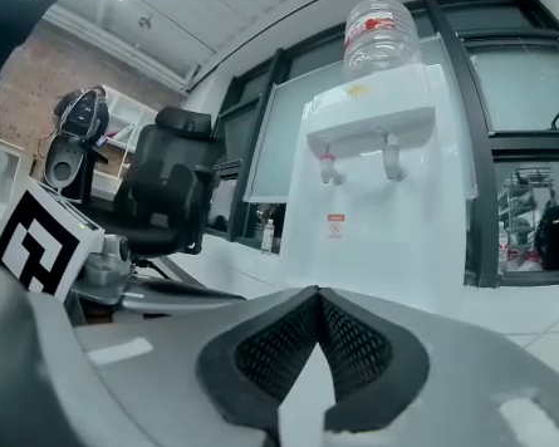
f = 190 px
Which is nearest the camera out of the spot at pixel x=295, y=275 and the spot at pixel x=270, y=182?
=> spot at pixel x=295, y=275
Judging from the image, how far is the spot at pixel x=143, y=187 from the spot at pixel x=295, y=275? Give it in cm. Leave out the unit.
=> 94.5
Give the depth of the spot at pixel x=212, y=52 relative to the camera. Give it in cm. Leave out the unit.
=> 203.6
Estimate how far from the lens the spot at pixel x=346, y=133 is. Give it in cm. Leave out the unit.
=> 29.3
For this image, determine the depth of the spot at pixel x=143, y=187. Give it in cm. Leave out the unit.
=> 89.3
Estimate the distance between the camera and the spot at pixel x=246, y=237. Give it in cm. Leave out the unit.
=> 158.0
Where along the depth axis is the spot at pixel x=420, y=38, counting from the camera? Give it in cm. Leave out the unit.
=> 77.1
